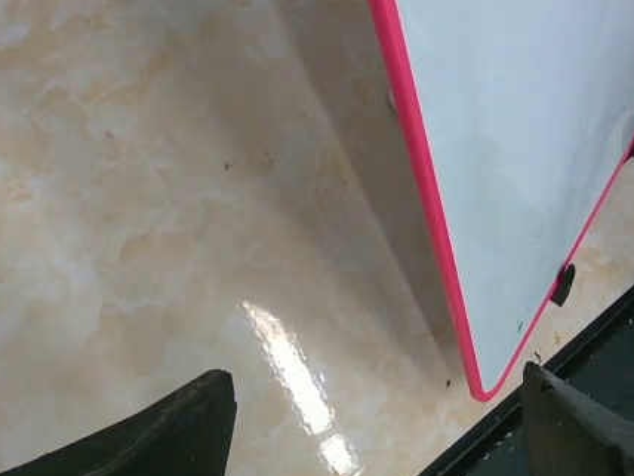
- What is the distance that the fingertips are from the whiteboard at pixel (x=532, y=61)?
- 6.4 inches, roughly.
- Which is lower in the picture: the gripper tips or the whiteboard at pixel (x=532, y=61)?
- The gripper tips are lower in the picture.
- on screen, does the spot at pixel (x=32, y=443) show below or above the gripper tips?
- In the photo, the spot at pixel (x=32, y=443) is below the gripper tips.
